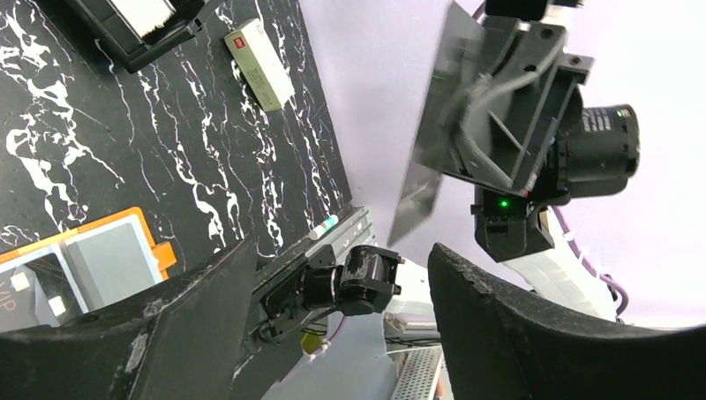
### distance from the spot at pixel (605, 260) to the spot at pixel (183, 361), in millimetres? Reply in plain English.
Around 796mm, point to point.

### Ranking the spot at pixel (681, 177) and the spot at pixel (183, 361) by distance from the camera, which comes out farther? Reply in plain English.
The spot at pixel (681, 177) is deeper.

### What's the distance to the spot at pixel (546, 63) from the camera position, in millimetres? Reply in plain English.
215mm or so.

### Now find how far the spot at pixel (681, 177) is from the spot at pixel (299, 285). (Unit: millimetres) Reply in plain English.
Just about 624mm.

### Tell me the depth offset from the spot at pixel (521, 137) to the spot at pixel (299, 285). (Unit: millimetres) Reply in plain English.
Something like 324mm.

